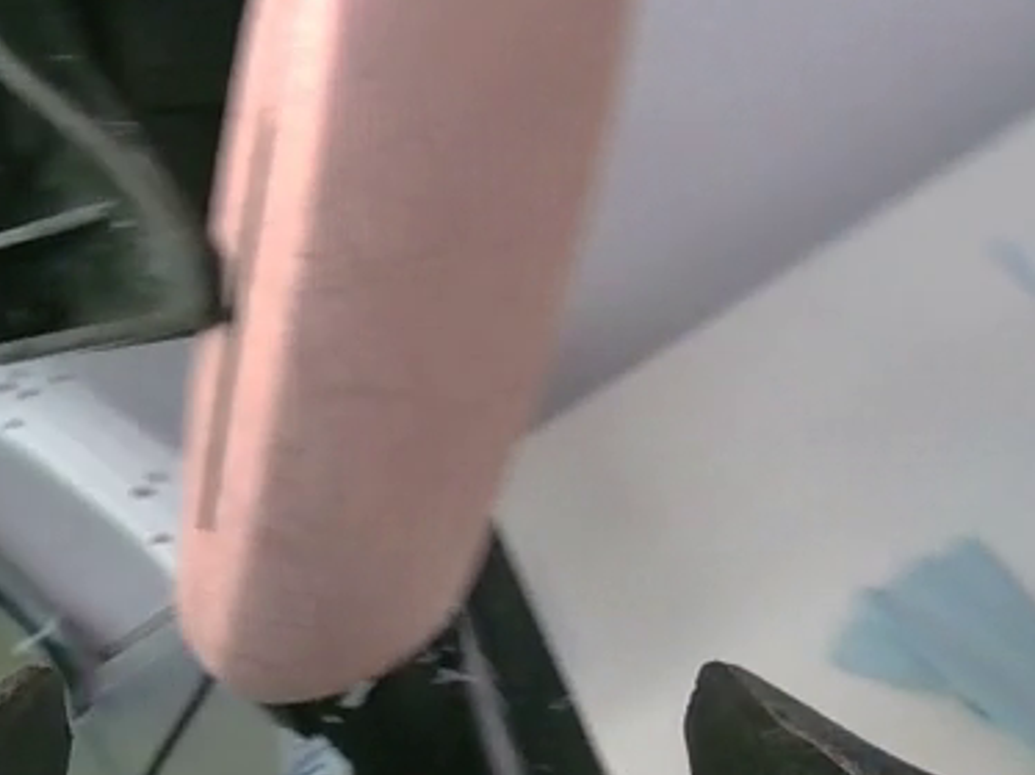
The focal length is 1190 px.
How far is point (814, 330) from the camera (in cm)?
69.9
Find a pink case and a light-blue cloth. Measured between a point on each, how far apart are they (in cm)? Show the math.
Pink case: pixel (435, 26), depth ≈ 16.7 cm
Light-blue cloth: pixel (947, 632), depth ≈ 49.0 cm
Difference across the image ≈ 24.8 cm
Depth difference = 49.0 - 16.7 = 32.3 cm
Distance = sqrt(difference across the image^2 + depth difference^2) = sqrt(24.8^2 + 32.3^2) = 40.7 cm
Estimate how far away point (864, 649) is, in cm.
51.0
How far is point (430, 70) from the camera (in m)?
0.169
